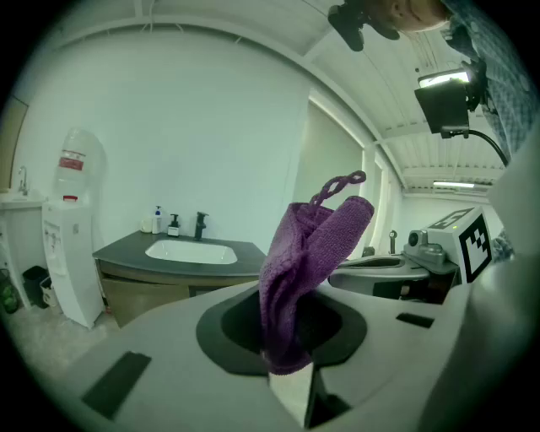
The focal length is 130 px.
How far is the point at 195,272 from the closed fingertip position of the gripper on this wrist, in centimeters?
45.4

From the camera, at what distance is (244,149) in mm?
887

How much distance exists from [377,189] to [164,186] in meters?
3.587

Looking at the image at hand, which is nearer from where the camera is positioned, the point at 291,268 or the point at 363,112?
the point at 291,268

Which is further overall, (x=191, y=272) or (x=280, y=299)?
(x=191, y=272)

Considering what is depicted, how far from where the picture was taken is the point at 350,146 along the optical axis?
1.739 metres

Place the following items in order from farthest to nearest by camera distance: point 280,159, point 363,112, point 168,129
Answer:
point 363,112, point 280,159, point 168,129

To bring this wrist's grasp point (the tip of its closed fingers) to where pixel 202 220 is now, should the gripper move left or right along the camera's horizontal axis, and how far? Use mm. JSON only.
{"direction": "left", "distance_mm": 456}

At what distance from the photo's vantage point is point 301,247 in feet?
0.257

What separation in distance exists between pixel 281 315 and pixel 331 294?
38 millimetres

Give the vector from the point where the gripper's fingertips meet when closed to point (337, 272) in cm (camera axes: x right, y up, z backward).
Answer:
(6.7, -1.1, -2.2)

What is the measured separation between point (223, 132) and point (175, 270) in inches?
35.95

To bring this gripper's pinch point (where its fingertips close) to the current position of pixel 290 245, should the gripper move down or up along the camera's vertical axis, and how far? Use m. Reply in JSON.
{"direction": "up", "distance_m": 0.035}

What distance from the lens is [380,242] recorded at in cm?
263.2

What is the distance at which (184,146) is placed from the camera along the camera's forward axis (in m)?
0.688

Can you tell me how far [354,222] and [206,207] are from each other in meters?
0.915

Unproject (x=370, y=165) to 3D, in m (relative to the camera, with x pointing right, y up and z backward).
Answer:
(1.856, 0.978, -1.976)

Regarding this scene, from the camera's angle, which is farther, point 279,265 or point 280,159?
point 280,159

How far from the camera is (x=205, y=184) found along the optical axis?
0.799 m

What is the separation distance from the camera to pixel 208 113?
2.348ft

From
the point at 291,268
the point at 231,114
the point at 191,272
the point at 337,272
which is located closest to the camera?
the point at 291,268

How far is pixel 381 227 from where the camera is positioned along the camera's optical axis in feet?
8.432

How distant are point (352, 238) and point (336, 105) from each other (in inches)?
86.33

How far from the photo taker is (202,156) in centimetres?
75.9

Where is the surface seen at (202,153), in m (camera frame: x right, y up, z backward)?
(-0.484, 0.439, -0.752)

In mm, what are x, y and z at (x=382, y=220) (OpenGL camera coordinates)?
(2688, -86, -2563)

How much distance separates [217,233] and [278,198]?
22.54 inches
